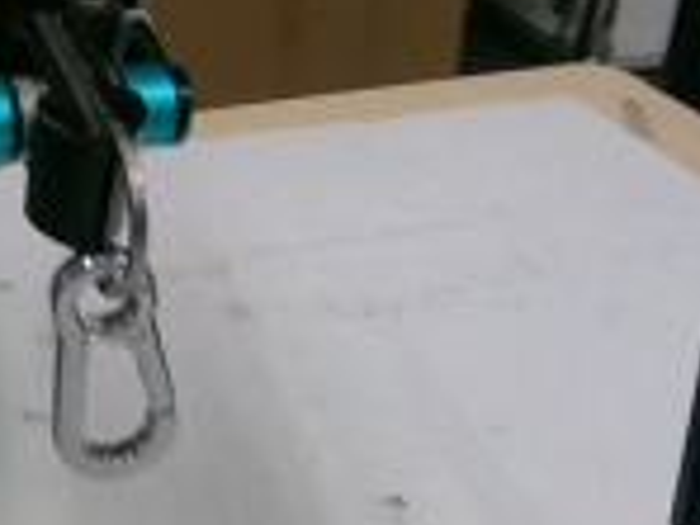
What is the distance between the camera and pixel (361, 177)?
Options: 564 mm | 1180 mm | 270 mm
564 mm

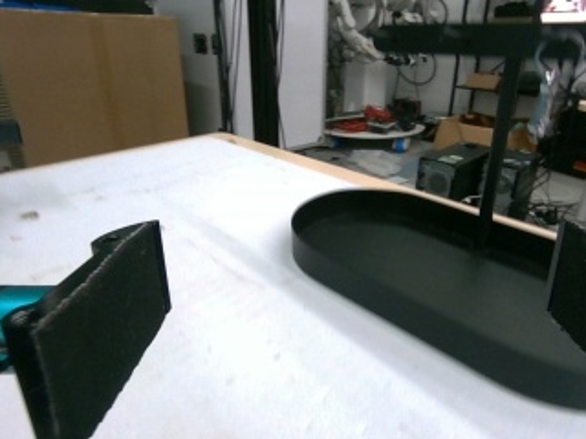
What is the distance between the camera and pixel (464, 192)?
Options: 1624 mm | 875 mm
1624 mm

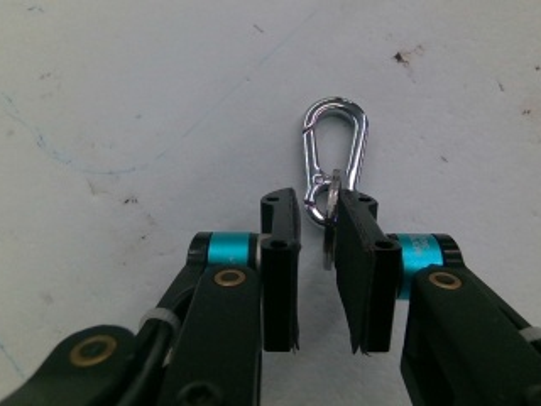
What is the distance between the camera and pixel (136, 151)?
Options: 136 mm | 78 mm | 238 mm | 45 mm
136 mm

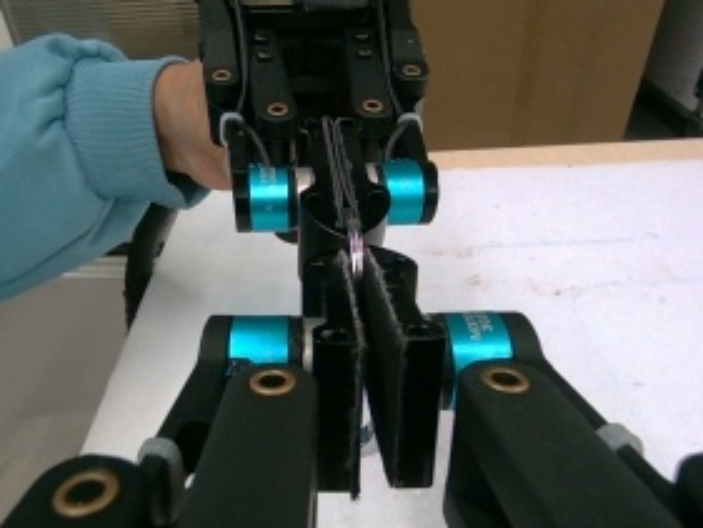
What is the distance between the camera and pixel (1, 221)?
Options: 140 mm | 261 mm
261 mm

